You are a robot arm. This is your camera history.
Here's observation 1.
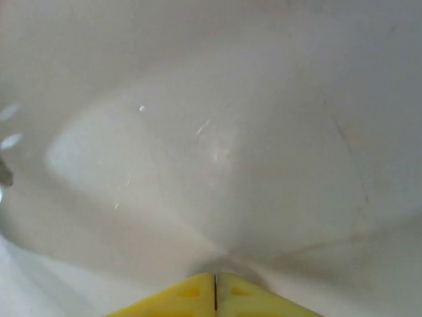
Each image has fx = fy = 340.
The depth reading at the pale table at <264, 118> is 8 cm.
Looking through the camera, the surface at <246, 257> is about 10 cm away.
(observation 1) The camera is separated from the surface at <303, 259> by 9 cm.
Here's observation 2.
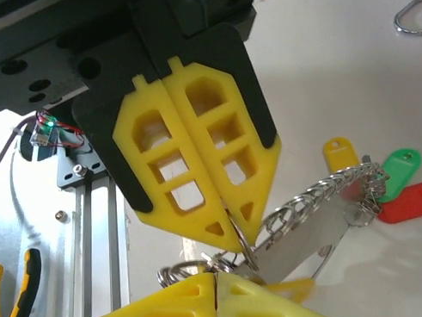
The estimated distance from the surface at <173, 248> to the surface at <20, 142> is 27 cm.
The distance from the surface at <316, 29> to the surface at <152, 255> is 27 cm.
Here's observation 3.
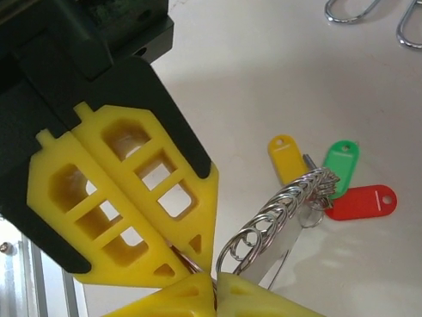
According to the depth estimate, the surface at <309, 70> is 29 cm from the camera.
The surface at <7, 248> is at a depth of 32 cm.
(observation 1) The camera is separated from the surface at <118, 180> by 11 cm.
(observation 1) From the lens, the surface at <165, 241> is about 11 cm away.
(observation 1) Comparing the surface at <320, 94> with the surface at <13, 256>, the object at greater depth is the surface at <13, 256>.
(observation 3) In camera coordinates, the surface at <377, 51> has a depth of 28 cm.
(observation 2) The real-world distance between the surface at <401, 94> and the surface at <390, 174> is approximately 8 cm.
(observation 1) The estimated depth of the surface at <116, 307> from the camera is 14 cm.
